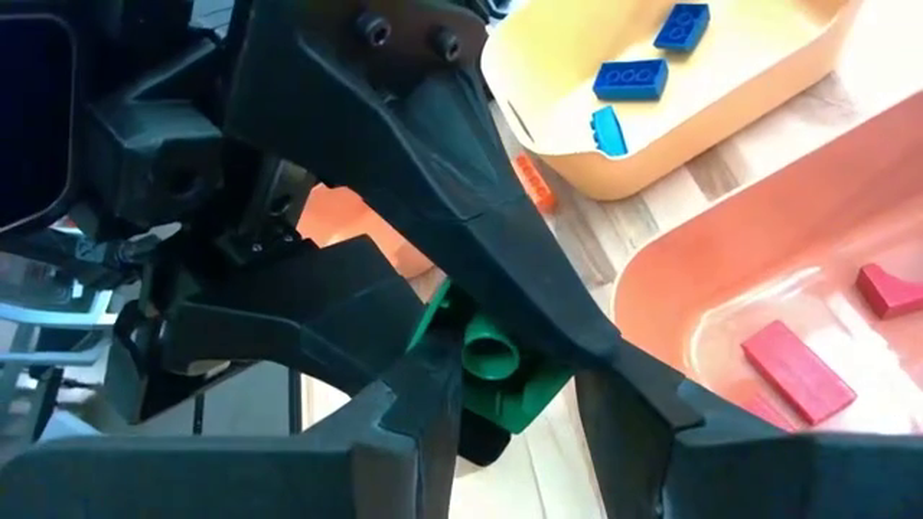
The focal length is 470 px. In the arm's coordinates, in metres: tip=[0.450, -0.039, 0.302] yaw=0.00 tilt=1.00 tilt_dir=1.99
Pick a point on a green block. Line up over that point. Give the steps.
Green block: pixel (514, 381)
Spot straight below the gripper: (510, 343)
Error right in the picture ≈ -0.001 m
Error up in the picture ≈ -0.008 m
Picture right, in the arm's axes = (cos(yaw), sin(yaw)) = (cos(0.00), sin(0.00)) = (1.000, 0.000)
Picture up, in the arm's axes = (-sin(yaw), cos(yaw)) = (0.000, 1.000)
Move = error right × picture right + error up × picture up = -0.001 × (1.000, 0.000) + (-0.008) × (0.000, 1.000) = (-0.001, -0.008) m
New position = tip + move = (0.450, -0.039) + (-0.001, -0.008) = (0.449, -0.047) m
Length of the move = √((-0.001)² + (-0.008)²) = 0.008 m
Lined up to begin with (within 0.02 m)? 0.008 < 0.02, so yes
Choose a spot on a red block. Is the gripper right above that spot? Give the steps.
Red block: pixel (783, 359)
Spot straight below the gripper: (510, 343)
Error right in the picture ≈ 0.067 m
Error up in the picture ≈ 0.057 m, ignoring height (the point only appears below the landing spot because of the viewpoint)
Picture right, in the arm's axes = (cos(yaw), sin(yaw)) = (cos(0.00), sin(0.00)) = (1.000, 0.000)
Picture up, in the arm's axes = (-sin(yaw), cos(yaw)) = (0.000, 1.000)
Move = error right × picture right + error up × picture up = 0.067 × (1.000, 0.000) + 0.057 × (0.000, 1.000) = (0.067, 0.057) m
New position = tip + move = (0.450, -0.039) + (0.067, 0.057) = (0.517, 0.018) m
Length of the move = √(0.067² + 0.057²) = 0.088 m
Lined up (within 0.02 m)? 0.088 ≥ 0.02, so no
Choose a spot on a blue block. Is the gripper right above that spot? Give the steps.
Blue block: pixel (629, 80)
Spot straight below the gripper: (510, 343)
Error right in the picture ≈ 0.019 m
Error up in the picture ≈ 0.337 m
Picture right, in the arm's axes = (cos(yaw), sin(yaw)) = (cos(0.00), sin(0.00)) = (1.000, 0.000)
Picture up, in the arm's axes = (-sin(yaw), cos(yaw)) = (0.000, 1.000)
Move = error right × picture right + error up × picture up = 0.019 × (1.000, 0.000) + 0.337 × (0.000, 1.000) = (0.019, 0.337) m
New position = tip + move = (0.450, -0.039) + (0.019, 0.337) = (0.469, 0.298) m
Length of the move = √(0.019² + 0.337²) = 0.338 m
Lined up (within 0.02 m)? 0.338 ≥ 0.02, so no
